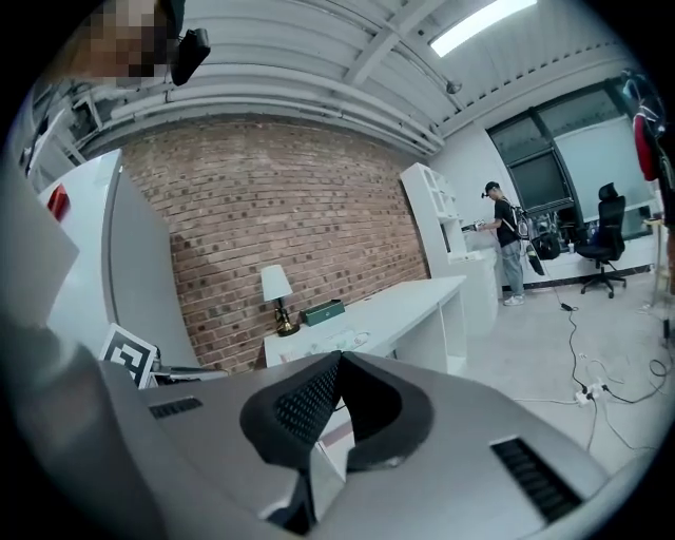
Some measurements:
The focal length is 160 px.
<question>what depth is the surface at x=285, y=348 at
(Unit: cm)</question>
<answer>67.5 centimetres from the camera.</answer>
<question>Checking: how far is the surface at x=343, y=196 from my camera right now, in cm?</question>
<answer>Around 138.3 centimetres.</answer>
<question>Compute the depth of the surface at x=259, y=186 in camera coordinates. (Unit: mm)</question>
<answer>It's roughly 1007 millimetres from the lens.</answer>
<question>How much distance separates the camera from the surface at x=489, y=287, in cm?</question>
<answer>That's 134.0 centimetres.</answer>
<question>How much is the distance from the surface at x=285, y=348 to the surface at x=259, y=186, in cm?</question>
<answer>I'd say 108.8 centimetres.</answer>
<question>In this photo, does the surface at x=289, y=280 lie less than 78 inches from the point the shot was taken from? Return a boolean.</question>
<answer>True</answer>
